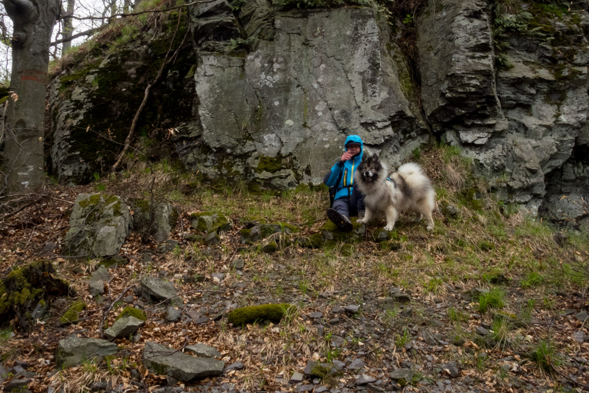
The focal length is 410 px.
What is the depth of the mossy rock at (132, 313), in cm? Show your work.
Opposite edges: (119, 313), (146, 318)
True size ≈ 25.8 cm
Size in the image = √((146 − 119)² + (318 − 313)²) = 27 px
Depth = focal length × true size / size in the image = 410 × 25.8 / 27 = 391.8 cm
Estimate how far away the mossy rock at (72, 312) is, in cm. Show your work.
Opposite edges: (81, 301), (62, 324)
True size ≈ 29.0 cm
Size in the image = √((81 − 62)² + (324 − 301)²) = 30 px
Depth = focal length × true size / size in the image = 410 × 29.0 / 30 = 396.3 cm
